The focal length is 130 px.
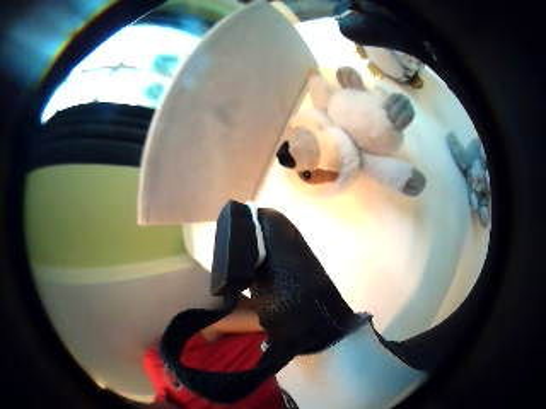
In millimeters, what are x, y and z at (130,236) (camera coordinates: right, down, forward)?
(-372, 135, 344)

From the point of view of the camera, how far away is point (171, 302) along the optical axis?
29.8 centimetres

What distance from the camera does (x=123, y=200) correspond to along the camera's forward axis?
1.121 feet

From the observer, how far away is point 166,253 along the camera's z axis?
427 mm

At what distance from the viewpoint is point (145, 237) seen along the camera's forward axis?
0.382 meters

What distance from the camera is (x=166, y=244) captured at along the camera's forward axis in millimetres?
434

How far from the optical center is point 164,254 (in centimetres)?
42.1

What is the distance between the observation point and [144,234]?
0.380 m

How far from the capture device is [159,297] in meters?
0.278

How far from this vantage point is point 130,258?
0.327m
